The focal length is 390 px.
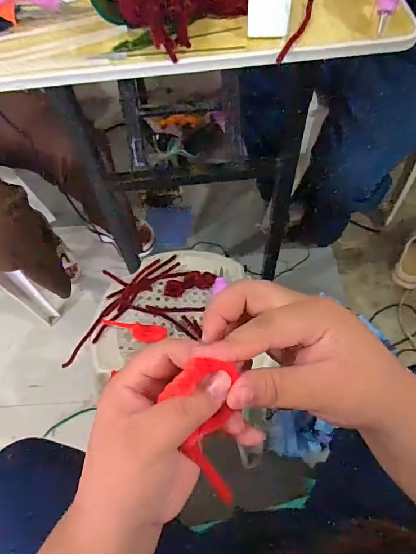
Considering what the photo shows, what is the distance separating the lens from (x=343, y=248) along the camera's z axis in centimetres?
128.7

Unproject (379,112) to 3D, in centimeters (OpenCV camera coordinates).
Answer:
(39.7, -37.8, 92.9)

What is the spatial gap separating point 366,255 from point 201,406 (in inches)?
46.22

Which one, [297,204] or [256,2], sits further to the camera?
[297,204]

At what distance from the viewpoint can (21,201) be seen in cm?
91.7

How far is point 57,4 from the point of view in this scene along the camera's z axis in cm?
53.1

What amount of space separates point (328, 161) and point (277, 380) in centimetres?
94.4

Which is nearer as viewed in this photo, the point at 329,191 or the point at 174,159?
the point at 329,191

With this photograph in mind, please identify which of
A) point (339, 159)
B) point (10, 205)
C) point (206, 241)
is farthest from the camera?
point (206, 241)

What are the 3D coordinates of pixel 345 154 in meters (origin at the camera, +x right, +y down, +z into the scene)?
(0.348, -0.308, 1.007)

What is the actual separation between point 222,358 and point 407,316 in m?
1.076

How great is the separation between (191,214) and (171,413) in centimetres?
112.3

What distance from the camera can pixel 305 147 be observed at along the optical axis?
3.402 ft

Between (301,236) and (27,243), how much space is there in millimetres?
736

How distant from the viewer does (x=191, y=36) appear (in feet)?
1.648

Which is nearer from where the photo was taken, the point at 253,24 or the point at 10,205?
the point at 253,24

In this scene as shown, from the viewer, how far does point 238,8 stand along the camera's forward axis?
1.733 ft

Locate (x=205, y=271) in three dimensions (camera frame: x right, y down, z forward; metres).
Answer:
(-0.005, -0.008, 0.671)

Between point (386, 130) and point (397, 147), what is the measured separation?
0.046m

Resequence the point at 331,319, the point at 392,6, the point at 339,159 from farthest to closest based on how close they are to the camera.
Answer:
the point at 339,159 → the point at 392,6 → the point at 331,319

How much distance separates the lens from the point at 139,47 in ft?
1.651

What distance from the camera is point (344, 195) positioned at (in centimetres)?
105.7

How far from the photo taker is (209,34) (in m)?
0.506
